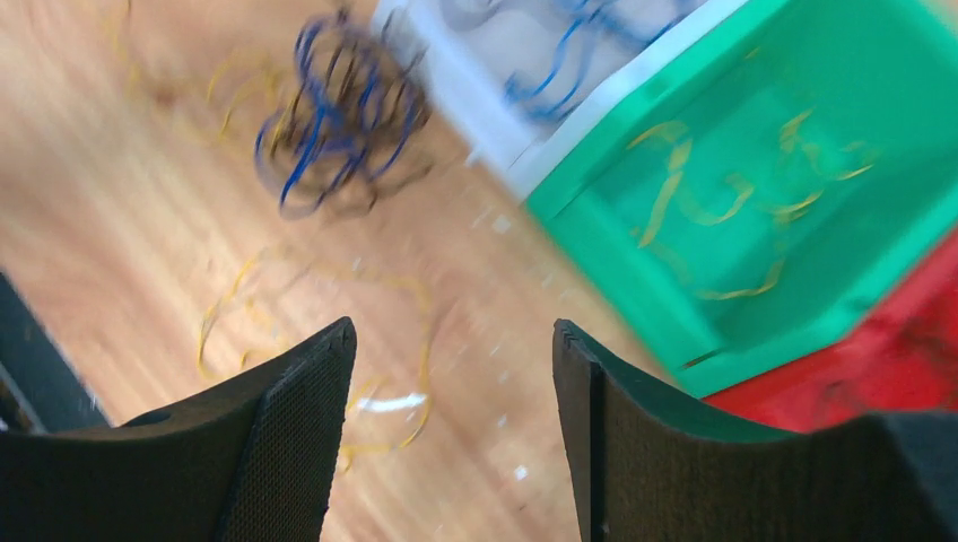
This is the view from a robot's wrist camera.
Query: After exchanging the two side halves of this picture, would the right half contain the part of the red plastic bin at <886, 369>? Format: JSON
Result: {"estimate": "no"}
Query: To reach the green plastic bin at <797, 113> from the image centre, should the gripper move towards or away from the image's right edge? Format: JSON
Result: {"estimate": "towards"}
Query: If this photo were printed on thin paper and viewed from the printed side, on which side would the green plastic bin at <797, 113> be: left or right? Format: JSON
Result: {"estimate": "right"}
